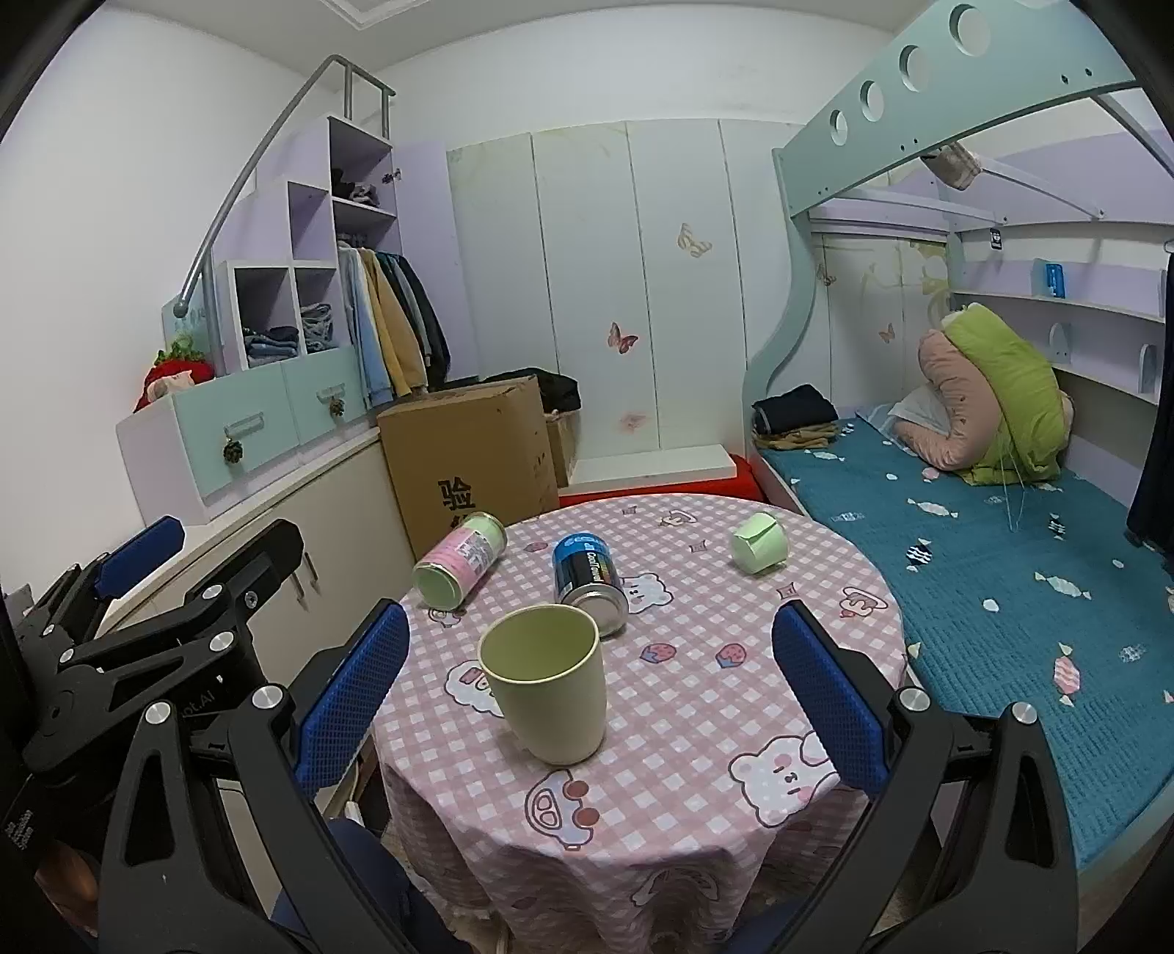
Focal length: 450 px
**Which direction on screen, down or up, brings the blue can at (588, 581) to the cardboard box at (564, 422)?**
up

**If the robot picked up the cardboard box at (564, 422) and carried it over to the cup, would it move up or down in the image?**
down

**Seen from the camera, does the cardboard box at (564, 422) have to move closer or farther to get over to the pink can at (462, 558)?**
closer

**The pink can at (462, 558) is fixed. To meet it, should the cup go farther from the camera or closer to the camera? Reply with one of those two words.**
farther

